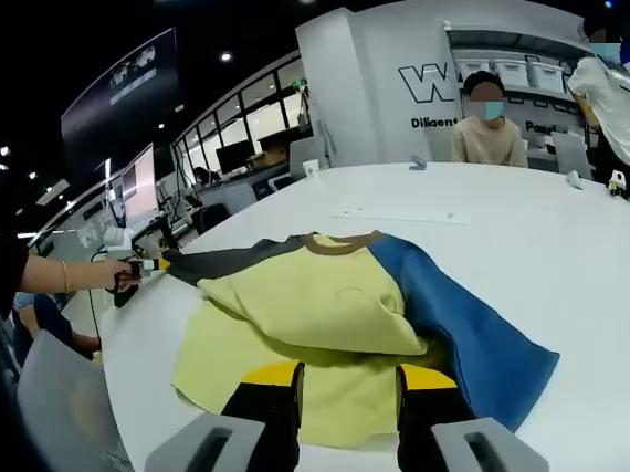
Of the spot at pixel (x=407, y=75) and the spot at pixel (x=247, y=326), the camera is farther from the spot at pixel (x=407, y=75).
By my estimate, the spot at pixel (x=207, y=163) is 5160 mm from the camera.
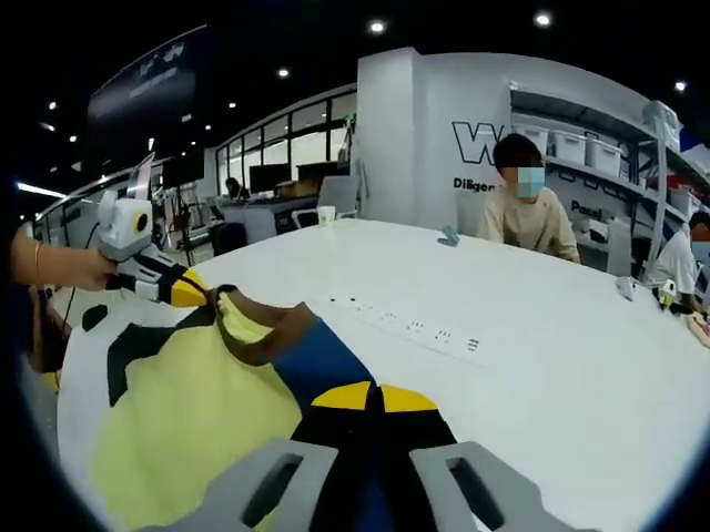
Of the spot at pixel (x=412, y=174) and the spot at pixel (x=395, y=288), the camera is farther from the spot at pixel (x=412, y=174).
By my estimate, the spot at pixel (x=447, y=87) is 1826 mm from the camera.
